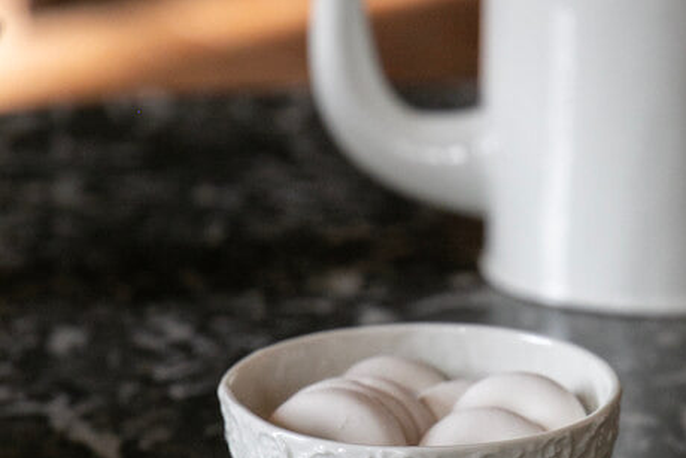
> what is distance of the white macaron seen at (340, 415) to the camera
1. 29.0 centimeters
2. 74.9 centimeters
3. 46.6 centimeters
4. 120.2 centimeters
2.
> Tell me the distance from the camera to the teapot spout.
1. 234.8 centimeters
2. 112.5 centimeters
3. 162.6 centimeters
2.
